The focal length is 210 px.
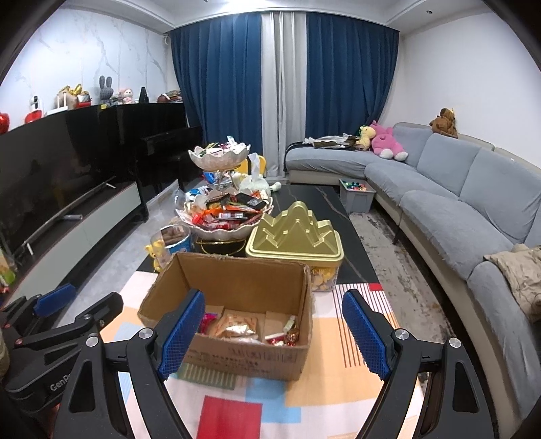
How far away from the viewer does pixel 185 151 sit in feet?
6.725

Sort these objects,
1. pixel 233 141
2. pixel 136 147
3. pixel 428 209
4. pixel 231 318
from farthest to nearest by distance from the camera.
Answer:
pixel 136 147
pixel 428 209
pixel 233 141
pixel 231 318

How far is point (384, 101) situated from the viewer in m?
2.127

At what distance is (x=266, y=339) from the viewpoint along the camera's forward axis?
330 millimetres

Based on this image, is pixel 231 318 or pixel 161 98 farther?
pixel 161 98

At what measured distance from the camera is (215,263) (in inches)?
13.31

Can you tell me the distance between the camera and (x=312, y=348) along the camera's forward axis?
0.324 metres

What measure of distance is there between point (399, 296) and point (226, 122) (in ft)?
8.140

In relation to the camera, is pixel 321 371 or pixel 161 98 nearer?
pixel 321 371

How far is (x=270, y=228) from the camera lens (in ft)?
1.417

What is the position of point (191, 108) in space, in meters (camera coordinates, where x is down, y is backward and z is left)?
(-1.493, -2.353, 1.048)

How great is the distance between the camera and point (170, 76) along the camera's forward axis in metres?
2.175

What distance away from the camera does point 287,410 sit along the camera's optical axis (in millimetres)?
219

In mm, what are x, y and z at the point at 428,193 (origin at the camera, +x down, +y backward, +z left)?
(-177, -995, -951)

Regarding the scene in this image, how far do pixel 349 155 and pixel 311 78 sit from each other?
119.8cm

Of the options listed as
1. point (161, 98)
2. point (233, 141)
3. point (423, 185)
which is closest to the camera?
point (233, 141)

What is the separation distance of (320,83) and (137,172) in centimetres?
223.5

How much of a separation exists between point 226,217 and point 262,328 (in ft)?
0.969

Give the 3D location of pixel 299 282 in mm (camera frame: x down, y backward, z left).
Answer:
(103, -333, -49)

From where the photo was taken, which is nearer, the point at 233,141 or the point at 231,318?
the point at 231,318

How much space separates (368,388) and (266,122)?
2.600 m

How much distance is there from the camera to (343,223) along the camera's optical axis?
0.736 m

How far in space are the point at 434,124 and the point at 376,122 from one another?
2.931 feet
